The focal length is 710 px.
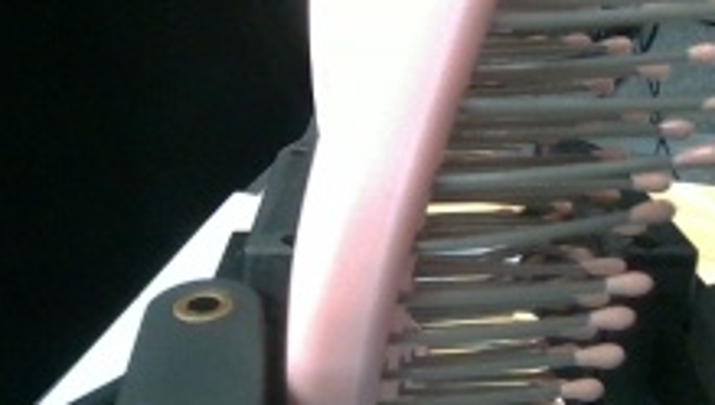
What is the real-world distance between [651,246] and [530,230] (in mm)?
15

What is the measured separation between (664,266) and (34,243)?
122.3 centimetres

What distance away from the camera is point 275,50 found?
4.732 feet

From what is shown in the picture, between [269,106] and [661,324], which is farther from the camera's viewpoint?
[269,106]

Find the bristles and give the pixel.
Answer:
(589, 142)

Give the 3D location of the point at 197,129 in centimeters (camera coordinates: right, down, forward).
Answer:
(-30.3, -14.1, 134.8)

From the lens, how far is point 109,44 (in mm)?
1184

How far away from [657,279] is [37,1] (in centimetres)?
118.0

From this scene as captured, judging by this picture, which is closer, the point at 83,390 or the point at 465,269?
the point at 465,269

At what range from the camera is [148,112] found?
4.156 feet

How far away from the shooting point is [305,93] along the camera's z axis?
1533 mm

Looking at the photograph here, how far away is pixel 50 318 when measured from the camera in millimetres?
1212

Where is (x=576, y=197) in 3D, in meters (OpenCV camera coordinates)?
(0.022, -0.001, 0.072)

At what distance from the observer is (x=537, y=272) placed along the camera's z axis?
0.07m

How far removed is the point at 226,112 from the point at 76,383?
0.91 meters

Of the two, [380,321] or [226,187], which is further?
[226,187]

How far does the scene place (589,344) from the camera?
0.259 feet

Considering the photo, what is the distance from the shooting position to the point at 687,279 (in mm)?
77
